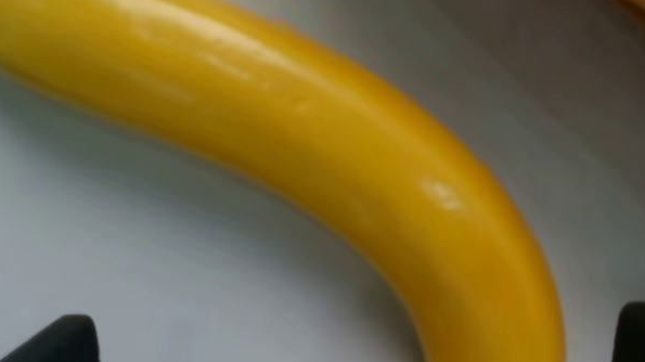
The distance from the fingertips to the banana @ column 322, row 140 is 5.3 cm.
